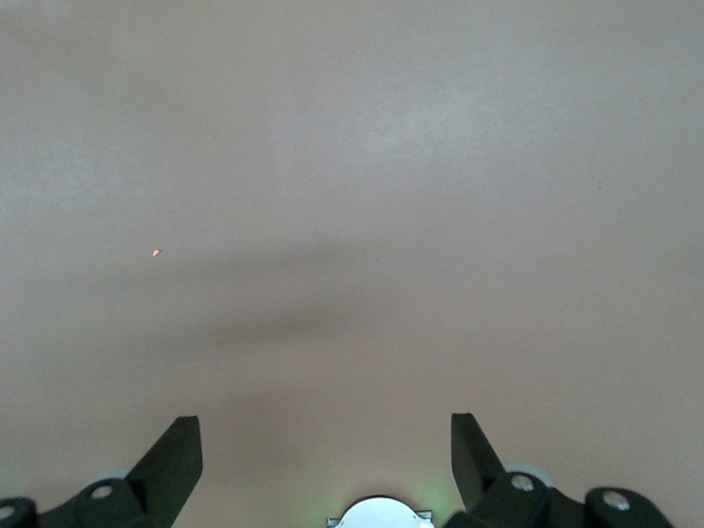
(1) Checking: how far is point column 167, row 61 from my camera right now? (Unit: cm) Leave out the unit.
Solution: 60.1
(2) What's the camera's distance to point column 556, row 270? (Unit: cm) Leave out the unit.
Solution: 65.1
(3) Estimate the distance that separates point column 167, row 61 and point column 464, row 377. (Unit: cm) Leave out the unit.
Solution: 65.7
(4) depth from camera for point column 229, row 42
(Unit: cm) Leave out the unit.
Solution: 59.4
